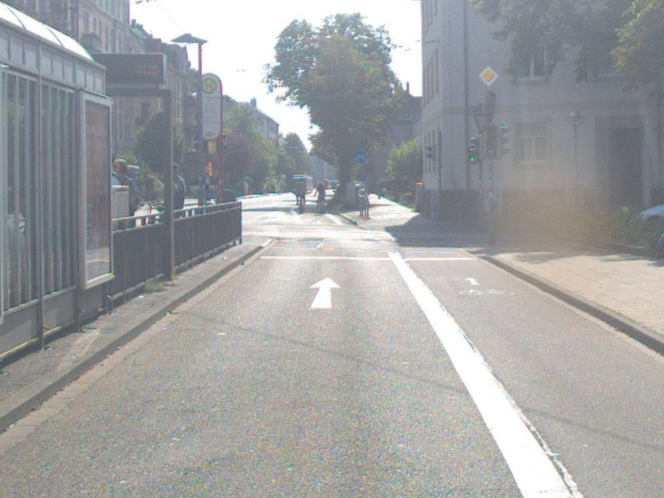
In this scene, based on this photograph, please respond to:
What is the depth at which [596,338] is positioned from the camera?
11245 mm

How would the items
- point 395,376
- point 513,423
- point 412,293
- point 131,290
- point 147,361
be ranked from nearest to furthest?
1. point 513,423
2. point 395,376
3. point 147,361
4. point 131,290
5. point 412,293

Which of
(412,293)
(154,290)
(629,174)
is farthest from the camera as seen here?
(629,174)

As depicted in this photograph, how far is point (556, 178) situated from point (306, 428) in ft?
117

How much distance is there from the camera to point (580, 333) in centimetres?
1163

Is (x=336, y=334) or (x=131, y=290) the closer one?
(x=336, y=334)

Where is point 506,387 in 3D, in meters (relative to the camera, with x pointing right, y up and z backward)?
(1.32, -0.99, -8.56)

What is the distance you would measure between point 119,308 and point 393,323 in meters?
3.28

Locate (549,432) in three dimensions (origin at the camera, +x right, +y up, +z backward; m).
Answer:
(1.38, -1.11, -7.22)

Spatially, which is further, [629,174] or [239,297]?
[629,174]

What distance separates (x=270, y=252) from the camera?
88.6 ft

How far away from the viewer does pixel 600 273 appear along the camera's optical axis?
17.8 m

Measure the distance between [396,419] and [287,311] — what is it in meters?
6.42

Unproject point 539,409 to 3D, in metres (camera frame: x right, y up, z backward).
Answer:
(1.45, -1.07, -7.90)

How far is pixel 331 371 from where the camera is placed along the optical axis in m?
9.31

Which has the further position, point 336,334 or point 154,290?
point 154,290

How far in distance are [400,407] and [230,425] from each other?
1.29 metres

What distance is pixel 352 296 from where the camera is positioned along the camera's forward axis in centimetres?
1598

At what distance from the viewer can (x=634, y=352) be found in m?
10.5

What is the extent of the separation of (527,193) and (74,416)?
3566cm

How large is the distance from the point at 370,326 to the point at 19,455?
6044 millimetres

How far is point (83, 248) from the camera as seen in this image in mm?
11297

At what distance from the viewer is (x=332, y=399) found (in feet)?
27.1
